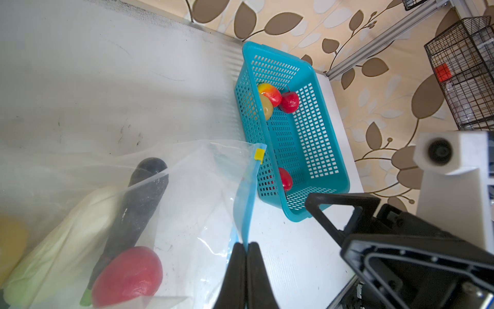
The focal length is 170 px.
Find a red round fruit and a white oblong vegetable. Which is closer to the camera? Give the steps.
Red round fruit: pixel (289, 180), depth: about 38.6 cm
White oblong vegetable: pixel (54, 264), depth: about 17.5 cm
Comparison: 17.5 < 38.6
Answer: white oblong vegetable
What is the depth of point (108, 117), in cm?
27.4
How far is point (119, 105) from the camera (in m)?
0.29
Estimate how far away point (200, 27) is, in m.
0.45
